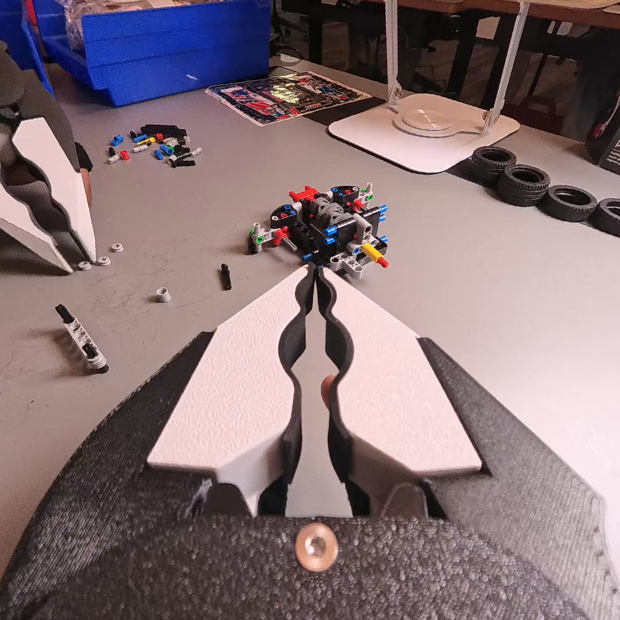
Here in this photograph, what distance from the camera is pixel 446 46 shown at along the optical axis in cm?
225.8

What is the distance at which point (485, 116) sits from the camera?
1.376 feet

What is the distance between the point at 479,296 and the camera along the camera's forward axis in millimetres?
251

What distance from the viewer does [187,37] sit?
1.588 feet

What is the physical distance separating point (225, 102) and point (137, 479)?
55.8 centimetres

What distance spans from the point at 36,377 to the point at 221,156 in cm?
28.8

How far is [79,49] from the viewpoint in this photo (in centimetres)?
49.7

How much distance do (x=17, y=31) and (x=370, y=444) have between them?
0.804 m

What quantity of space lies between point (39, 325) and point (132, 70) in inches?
16.22

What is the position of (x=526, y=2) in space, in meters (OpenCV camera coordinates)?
(0.199, -0.280, 0.307)

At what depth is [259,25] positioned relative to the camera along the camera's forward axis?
1.759ft

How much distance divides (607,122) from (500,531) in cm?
50.5

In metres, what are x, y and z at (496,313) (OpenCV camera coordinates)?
(0.130, 0.002, 0.240)

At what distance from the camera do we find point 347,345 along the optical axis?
9.5 centimetres

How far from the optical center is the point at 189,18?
46.9 cm

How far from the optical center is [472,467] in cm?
6.4

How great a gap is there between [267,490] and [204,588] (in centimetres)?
12.9

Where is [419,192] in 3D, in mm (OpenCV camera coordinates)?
(111, -118, 344)
